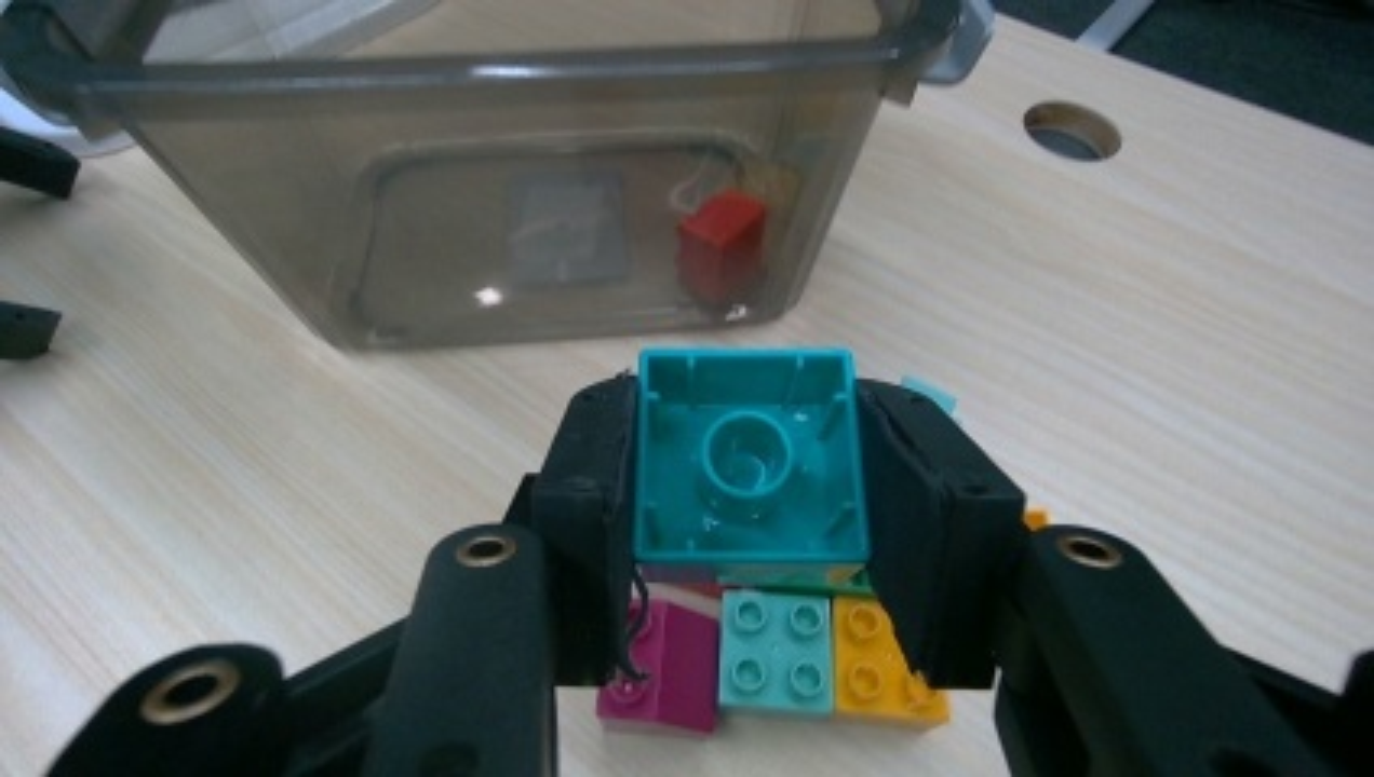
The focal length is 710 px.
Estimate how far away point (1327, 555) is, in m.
0.240
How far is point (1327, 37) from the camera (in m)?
1.596
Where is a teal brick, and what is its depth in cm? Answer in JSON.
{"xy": [746, 454], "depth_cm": 9.4}
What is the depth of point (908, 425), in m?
0.085
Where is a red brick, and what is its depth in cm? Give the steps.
Pixel: (724, 244)
Endpoints: (682, 247), (759, 247)
Size in pixels = 759 - 682 = 77 px
Real size: about 2.7 cm
Depth = focal length * real size / size in pixels = 710 * 2.7 / 77 = 24.9 cm
